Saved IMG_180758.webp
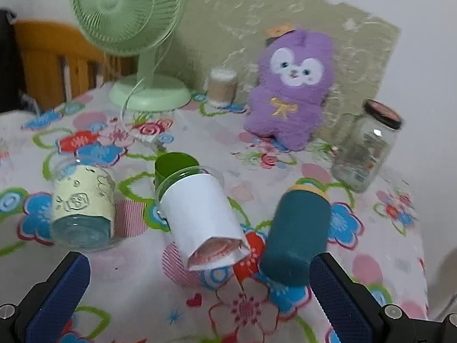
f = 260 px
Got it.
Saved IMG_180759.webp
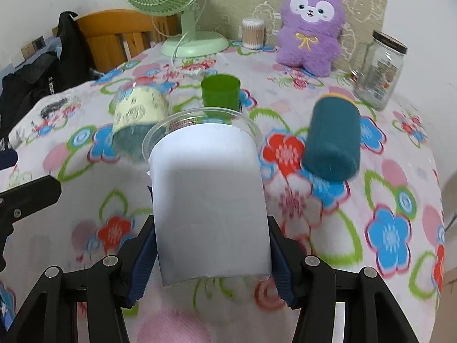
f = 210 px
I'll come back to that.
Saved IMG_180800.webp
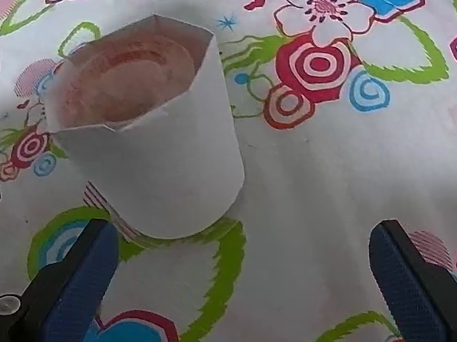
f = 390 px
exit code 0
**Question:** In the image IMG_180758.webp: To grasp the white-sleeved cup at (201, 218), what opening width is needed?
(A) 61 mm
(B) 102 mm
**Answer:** (A) 61 mm

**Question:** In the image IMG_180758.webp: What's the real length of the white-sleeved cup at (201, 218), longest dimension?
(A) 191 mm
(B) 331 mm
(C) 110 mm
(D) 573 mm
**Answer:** (C) 110 mm

